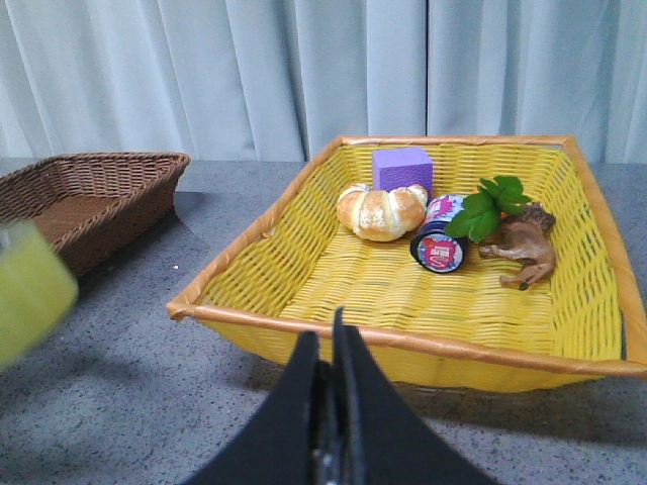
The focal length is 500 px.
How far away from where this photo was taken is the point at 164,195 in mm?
626

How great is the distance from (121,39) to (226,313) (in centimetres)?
66.7

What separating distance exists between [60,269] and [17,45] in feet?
2.575

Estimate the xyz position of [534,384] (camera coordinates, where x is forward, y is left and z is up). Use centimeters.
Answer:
(30.0, -12.8, -9.2)

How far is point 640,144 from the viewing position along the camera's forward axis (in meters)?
0.672

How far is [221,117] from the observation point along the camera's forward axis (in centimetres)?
82.2

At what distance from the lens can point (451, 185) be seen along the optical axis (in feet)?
1.986

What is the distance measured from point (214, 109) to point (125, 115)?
0.599ft

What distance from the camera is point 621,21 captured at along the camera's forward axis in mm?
616

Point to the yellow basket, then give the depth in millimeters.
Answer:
(404,333), 295 millimeters

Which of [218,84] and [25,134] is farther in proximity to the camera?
[25,134]

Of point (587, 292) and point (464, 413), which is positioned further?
point (587, 292)

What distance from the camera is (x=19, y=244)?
252 mm

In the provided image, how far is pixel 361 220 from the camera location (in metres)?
0.504

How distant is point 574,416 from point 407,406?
293 millimetres

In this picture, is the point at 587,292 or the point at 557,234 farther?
the point at 557,234

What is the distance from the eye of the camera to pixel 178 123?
0.852m

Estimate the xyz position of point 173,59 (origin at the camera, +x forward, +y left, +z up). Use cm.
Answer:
(78.8, 23.1, 27.0)
